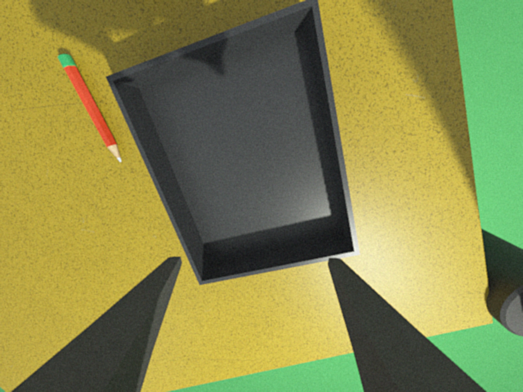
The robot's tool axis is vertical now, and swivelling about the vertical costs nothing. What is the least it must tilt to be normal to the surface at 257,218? 0°.
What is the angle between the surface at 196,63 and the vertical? 2°.
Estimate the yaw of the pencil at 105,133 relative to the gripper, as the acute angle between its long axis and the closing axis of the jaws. 70°.
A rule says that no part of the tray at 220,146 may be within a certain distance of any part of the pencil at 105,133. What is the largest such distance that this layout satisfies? 4 cm.
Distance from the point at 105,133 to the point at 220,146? 12 cm.
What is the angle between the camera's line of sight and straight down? 19°.
